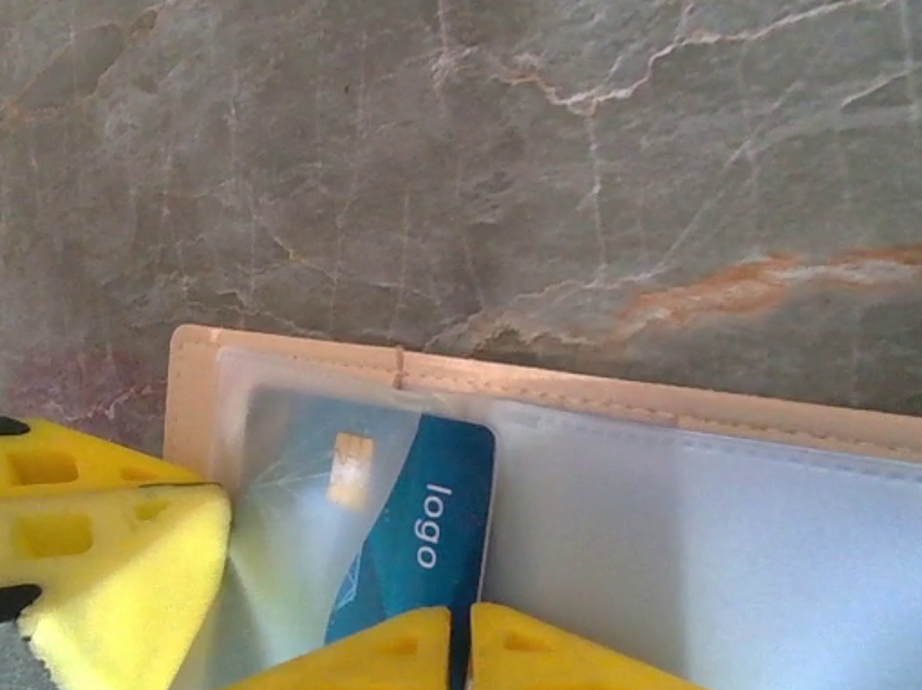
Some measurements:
the blue card at (418, 526) distance along gripper axis (meters) = 0.008
side offset the blue card at (418, 526) (meters; use signs: + is left) = 0.006
